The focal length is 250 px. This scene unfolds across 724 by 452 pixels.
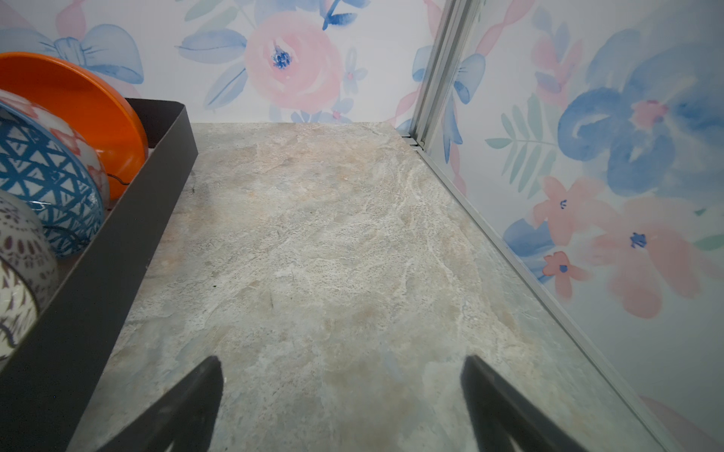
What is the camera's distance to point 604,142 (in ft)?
0.785

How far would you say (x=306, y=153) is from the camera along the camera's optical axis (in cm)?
35.9

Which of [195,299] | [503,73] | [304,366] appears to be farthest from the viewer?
[503,73]

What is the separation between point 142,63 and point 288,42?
194 millimetres

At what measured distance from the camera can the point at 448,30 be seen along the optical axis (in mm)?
382

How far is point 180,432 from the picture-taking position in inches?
2.43

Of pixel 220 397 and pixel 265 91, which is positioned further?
pixel 265 91

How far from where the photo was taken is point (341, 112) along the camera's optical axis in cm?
44.4

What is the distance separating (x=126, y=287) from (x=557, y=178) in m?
0.403

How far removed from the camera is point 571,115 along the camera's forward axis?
26.3cm

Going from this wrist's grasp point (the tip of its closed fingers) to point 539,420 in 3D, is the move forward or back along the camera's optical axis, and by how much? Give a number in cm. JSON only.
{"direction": "back", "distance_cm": 3.2}

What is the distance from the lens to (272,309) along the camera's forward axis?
198mm

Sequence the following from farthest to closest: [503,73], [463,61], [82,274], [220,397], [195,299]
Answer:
1. [463,61]
2. [503,73]
3. [195,299]
4. [82,274]
5. [220,397]

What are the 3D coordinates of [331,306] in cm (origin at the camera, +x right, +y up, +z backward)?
(-0.9, -6.0, -20.6)

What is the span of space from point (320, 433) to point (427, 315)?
112mm

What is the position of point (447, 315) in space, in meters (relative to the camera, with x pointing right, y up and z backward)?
(0.088, -0.070, -0.212)

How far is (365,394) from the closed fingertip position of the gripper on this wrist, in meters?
0.091

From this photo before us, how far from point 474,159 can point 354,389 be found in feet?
1.174

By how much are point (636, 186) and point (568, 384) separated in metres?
0.172

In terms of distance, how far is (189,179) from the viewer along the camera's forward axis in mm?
290

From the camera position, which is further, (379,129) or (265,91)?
(379,129)

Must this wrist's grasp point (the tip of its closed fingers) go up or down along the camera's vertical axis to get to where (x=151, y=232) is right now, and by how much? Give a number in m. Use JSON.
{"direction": "up", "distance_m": 0.047}

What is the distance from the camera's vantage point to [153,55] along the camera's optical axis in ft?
1.094

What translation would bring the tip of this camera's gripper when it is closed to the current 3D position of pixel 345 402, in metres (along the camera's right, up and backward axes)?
(0.003, -0.054, -0.067)

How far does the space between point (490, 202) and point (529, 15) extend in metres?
0.210

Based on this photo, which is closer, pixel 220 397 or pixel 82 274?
pixel 220 397

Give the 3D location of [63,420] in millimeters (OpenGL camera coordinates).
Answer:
(-124, -81, -112)
